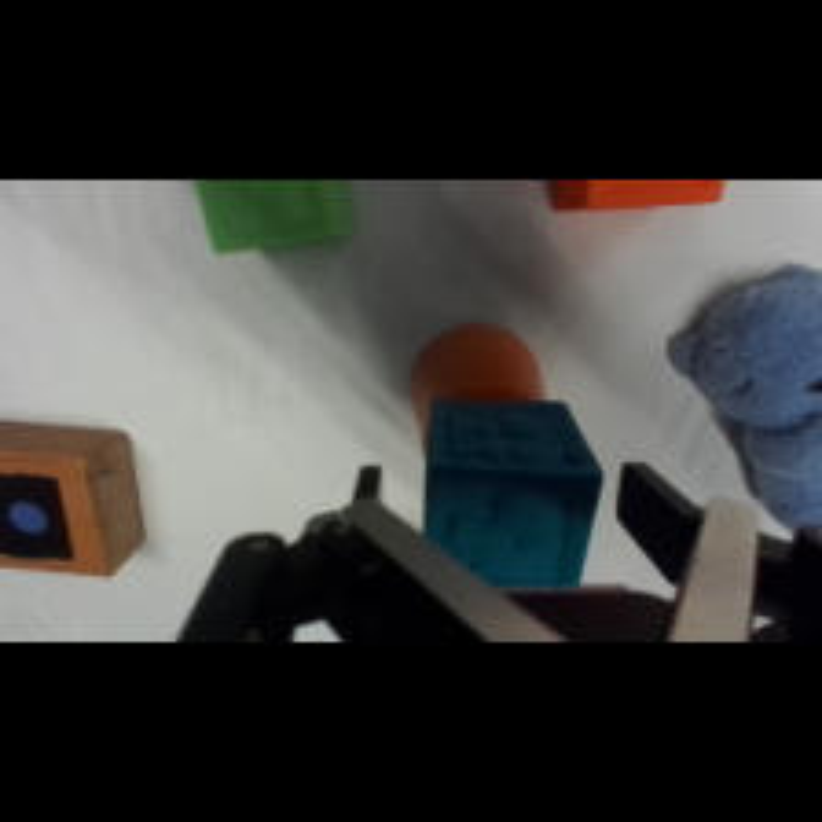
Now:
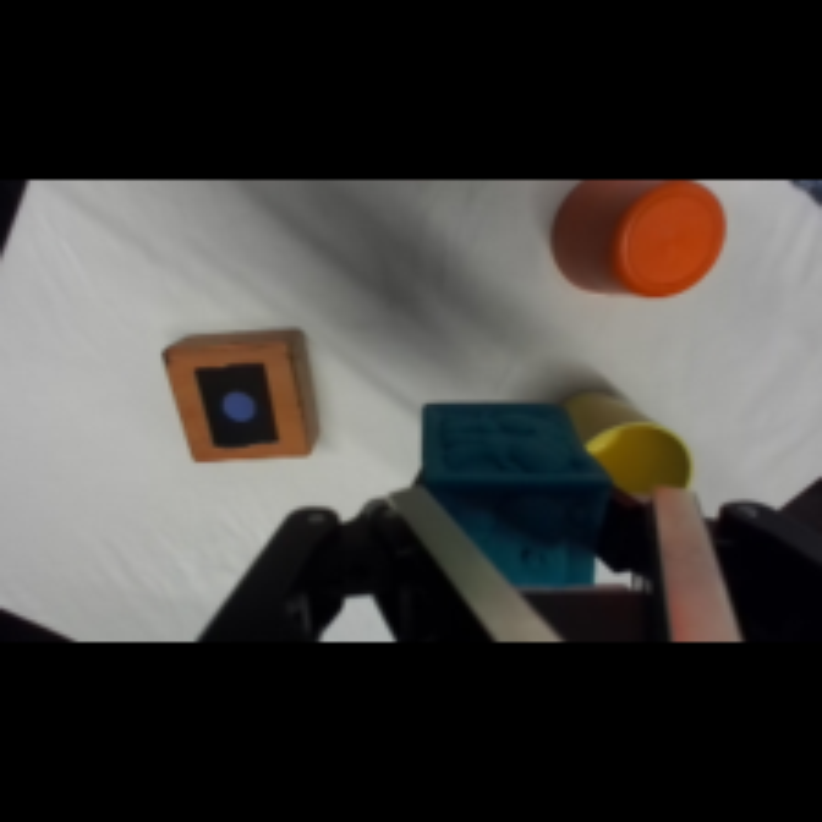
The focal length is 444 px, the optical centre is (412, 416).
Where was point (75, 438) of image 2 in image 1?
out of view
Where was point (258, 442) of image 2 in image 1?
[50, 556]
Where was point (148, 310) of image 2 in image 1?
out of view
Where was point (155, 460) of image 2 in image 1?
out of view
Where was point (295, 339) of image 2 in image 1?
[107, 449]
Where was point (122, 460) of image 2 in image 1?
out of view
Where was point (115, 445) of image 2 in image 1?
out of view
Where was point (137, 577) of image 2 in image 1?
out of view
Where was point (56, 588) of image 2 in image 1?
out of view
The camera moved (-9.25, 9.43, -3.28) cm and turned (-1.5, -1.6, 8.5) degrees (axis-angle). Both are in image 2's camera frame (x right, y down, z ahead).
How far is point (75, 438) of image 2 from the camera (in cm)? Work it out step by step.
Same point in image 1: out of view, so can't triangulate
Depth ≈ 36.3 cm
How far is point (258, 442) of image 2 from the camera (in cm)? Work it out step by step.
Same point in image 1: (50, 556)
Lens distortion: small
Corrected for the turn = (50, 556) rotated by (1.5, 1.6, -8.5) degrees = (96, 590)
Disparity in x = 96 − 258 = -162 px
Pixels from centre = 96 − 412 = -316 px
Depth = (focal length × move right − pixels from centre × move ahead) / disparity = (444 × (-9.25) − (-316) × (-3.28)) / (-162) = (-4107 − 1036.48) / (-162) = -5143.48 / (-162) = 31.7 cm
